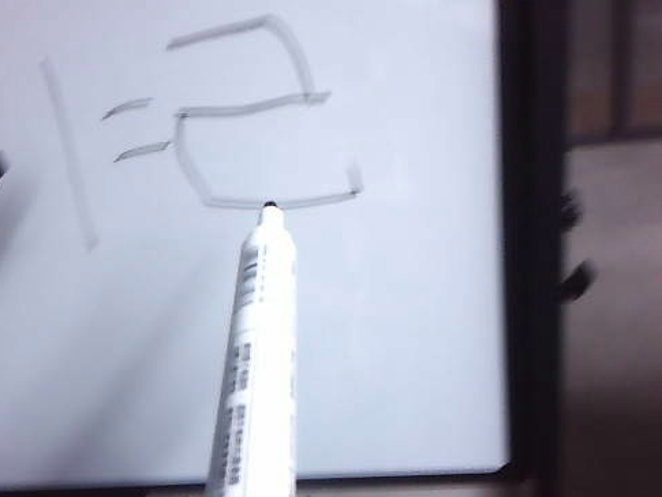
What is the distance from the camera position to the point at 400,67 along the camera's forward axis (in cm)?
36.8

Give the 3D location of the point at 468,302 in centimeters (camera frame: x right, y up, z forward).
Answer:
(9.6, -3.8, 43.5)

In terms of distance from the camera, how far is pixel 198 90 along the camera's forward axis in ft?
1.242

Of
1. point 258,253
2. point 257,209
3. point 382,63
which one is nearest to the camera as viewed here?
point 258,253

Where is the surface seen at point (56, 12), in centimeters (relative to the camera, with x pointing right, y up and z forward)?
(-16.0, 13.7, 36.3)

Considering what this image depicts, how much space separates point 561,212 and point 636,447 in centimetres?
96.3

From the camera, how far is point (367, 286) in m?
0.433

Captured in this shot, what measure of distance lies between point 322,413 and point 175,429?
12.5 centimetres

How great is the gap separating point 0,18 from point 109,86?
71 mm

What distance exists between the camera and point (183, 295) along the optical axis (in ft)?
1.459

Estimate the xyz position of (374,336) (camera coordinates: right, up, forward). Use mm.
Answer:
(32, -64, 452)

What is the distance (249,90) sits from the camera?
14.86 inches

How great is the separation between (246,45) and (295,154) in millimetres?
71

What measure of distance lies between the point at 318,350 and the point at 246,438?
1.172 ft

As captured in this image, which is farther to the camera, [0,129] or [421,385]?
[421,385]

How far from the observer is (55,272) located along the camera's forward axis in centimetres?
44.1

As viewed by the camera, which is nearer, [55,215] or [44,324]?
[55,215]

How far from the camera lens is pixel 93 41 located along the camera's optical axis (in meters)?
0.369

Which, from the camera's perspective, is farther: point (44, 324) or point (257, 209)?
point (44, 324)

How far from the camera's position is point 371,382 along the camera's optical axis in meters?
0.471

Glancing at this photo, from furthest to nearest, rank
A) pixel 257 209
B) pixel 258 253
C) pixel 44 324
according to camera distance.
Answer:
1. pixel 44 324
2. pixel 257 209
3. pixel 258 253

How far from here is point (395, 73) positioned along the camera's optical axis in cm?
36.9

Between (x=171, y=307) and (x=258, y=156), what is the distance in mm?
136
